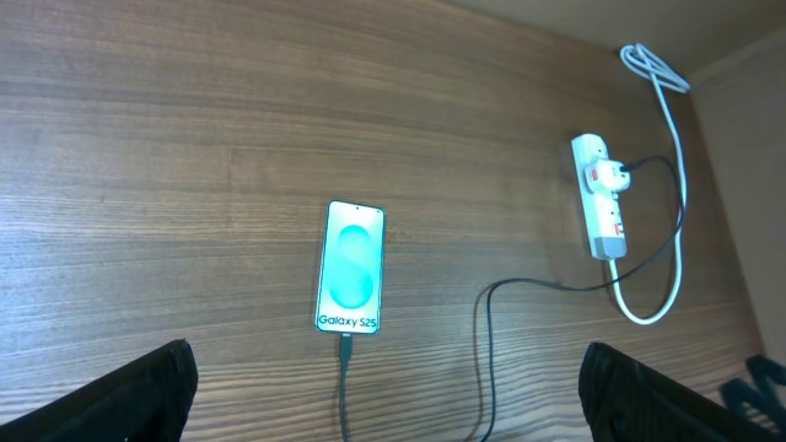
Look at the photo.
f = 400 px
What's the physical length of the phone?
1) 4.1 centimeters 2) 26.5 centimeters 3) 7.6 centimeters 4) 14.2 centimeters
4)
